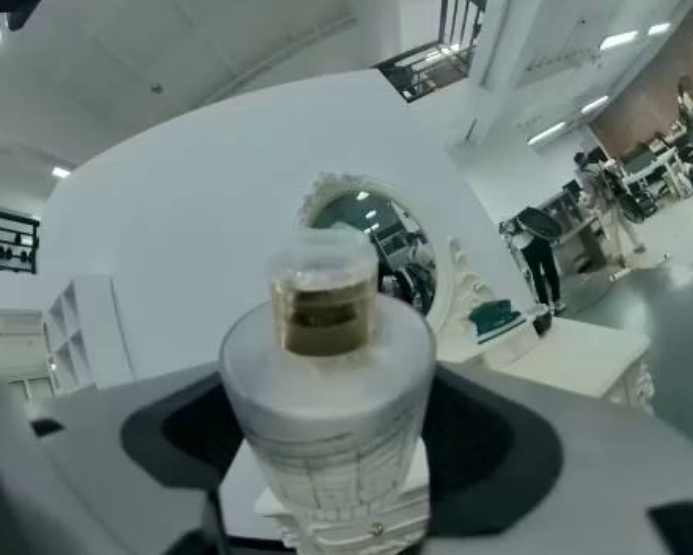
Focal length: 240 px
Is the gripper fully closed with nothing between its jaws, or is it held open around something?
Held open around something
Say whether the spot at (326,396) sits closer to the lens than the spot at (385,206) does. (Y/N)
Y
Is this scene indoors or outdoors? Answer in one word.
Indoors
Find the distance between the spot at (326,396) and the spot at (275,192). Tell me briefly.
About 0.987 metres apart.
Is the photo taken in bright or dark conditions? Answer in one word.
Bright
